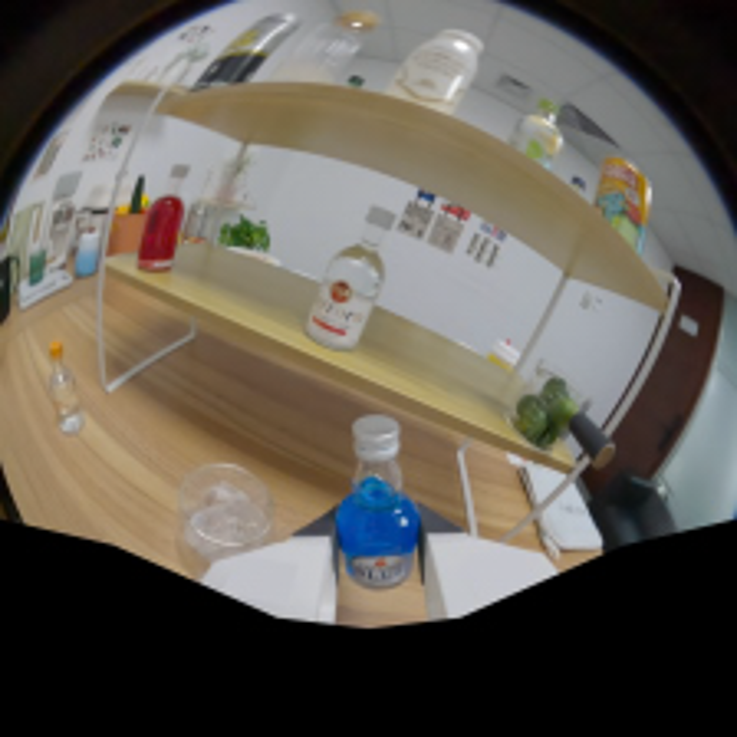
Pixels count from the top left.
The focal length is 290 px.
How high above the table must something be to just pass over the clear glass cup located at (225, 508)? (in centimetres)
7.5 centimetres.

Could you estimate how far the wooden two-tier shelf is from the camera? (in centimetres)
22.2 centimetres.

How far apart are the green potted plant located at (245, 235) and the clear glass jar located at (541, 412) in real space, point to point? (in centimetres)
143.0 centimetres.

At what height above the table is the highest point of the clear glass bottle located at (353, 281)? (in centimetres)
25.2 centimetres.

